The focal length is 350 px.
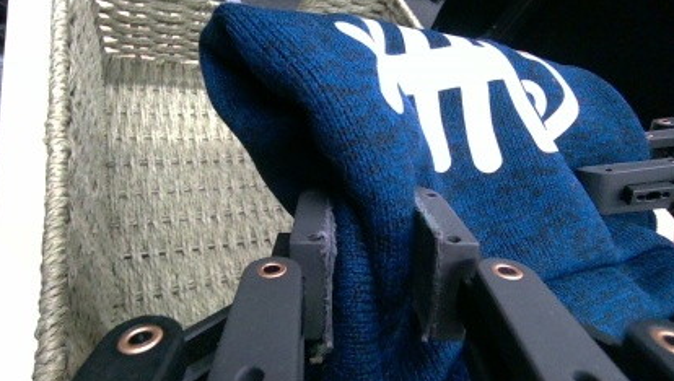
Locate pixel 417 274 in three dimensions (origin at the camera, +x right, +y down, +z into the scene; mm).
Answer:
(20, 20, 86)

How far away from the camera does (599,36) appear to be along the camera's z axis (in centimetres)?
136.6

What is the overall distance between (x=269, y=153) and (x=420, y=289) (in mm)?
55

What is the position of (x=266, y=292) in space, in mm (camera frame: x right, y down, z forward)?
(-13, 18, 63)

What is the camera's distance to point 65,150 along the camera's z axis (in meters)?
0.136

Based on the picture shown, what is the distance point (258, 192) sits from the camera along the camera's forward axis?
0.965 ft

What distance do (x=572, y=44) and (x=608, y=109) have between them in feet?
5.315

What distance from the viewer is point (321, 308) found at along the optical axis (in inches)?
2.97

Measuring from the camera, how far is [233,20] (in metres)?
0.083

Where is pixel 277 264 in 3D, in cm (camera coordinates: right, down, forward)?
(-1.2, 1.5, 7.1)

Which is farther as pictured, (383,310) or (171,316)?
(171,316)

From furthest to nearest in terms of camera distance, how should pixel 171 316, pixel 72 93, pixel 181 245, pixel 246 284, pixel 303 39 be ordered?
pixel 181 245
pixel 171 316
pixel 72 93
pixel 303 39
pixel 246 284

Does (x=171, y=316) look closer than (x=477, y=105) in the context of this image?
No

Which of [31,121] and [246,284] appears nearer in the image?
[246,284]

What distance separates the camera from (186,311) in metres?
0.227

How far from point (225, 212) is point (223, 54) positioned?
19.8 cm

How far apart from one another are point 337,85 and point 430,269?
1.84 inches

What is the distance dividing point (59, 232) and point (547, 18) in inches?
75.11

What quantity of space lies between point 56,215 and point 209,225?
5.62 inches

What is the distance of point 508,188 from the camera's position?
0.141 m

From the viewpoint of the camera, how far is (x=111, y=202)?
24.5cm

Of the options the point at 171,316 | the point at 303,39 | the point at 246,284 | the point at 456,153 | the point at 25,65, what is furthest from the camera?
the point at 25,65

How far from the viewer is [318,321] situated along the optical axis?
0.075 m
